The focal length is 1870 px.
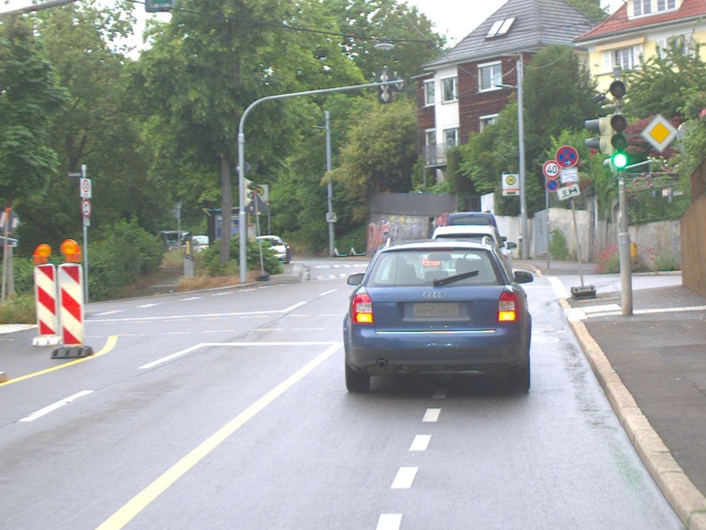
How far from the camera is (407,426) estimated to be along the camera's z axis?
1515 centimetres

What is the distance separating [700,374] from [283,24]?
4260 cm

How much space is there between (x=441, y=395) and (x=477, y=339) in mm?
1123

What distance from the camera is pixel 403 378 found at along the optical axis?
651 inches

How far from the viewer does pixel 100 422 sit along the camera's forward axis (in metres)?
15.3

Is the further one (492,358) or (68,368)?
(68,368)

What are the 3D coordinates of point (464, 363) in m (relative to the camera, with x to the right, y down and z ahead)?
(0.96, 0.85, 16.27)

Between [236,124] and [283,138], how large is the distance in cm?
217

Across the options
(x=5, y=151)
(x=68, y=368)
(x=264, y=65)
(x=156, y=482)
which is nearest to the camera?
(x=156, y=482)

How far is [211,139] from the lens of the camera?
6242 cm

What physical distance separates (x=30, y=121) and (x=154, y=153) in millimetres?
26079

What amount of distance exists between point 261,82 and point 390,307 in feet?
145

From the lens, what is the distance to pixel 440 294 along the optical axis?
1637 centimetres

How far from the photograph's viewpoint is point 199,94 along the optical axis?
2301 inches

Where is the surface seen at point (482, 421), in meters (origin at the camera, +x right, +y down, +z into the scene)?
(1.05, 1.27, 15.32)

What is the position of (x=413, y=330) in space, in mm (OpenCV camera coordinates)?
(524, 570, 16350)

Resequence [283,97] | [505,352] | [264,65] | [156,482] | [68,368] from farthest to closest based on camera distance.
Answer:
[264,65], [283,97], [68,368], [505,352], [156,482]

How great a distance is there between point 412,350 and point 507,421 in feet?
4.39

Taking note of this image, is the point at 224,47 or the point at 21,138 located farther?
the point at 224,47

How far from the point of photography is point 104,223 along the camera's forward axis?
56606 mm

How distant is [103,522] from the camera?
32.8 ft

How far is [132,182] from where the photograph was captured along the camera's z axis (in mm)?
64374

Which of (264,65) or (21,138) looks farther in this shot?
(264,65)
